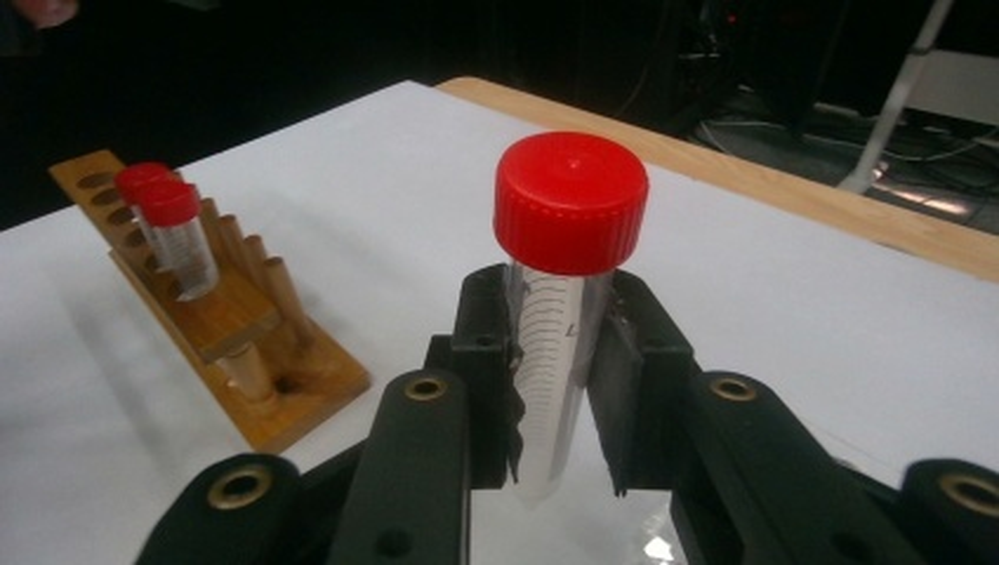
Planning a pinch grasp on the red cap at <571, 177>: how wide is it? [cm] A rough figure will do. 2 cm
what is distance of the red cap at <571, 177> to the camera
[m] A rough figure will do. 0.06 m
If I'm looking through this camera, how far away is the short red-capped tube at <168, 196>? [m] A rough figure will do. 0.21 m
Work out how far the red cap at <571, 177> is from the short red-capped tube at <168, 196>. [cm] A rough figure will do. 20 cm
